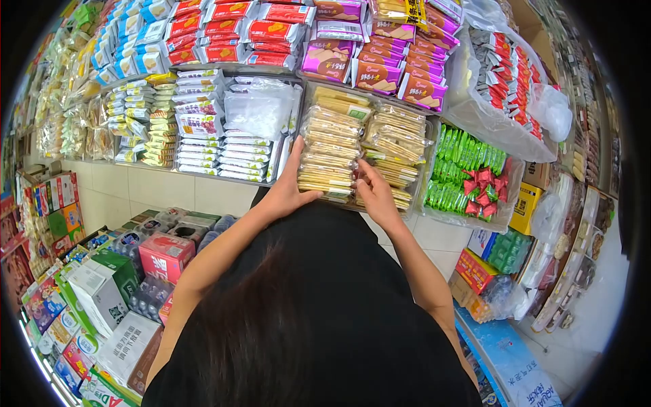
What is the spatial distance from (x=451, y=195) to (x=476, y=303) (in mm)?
1382

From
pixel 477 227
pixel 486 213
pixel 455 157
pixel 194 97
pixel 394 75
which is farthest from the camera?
pixel 486 213

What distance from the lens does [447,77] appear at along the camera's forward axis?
303 mm

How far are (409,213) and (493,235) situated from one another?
1437mm

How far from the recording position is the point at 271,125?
379mm

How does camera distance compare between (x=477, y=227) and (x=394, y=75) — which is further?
(x=477, y=227)

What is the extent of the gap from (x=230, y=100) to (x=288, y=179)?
0.193 m

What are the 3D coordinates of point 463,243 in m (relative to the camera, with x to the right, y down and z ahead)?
(1.313, 0.309, 1.506)

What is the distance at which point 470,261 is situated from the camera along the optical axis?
1.393 m

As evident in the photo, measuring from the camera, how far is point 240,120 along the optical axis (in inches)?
14.80

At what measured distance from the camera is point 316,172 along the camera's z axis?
0.396m

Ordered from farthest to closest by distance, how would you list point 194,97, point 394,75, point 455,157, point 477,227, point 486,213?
point 486,213 → point 477,227 → point 455,157 → point 194,97 → point 394,75

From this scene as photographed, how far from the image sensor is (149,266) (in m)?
0.788

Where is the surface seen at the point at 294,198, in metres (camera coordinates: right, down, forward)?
(-0.041, -0.019, 0.373)

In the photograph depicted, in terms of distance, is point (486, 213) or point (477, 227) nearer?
point (477, 227)

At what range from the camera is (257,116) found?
375 millimetres

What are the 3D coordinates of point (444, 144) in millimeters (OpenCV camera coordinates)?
(322, -161, 438)

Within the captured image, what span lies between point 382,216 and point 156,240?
3.505ft

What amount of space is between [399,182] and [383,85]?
0.230 meters

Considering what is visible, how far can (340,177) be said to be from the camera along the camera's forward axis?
0.400 meters

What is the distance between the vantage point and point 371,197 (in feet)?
1.200

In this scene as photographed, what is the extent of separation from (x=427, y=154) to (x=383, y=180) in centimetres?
17.3
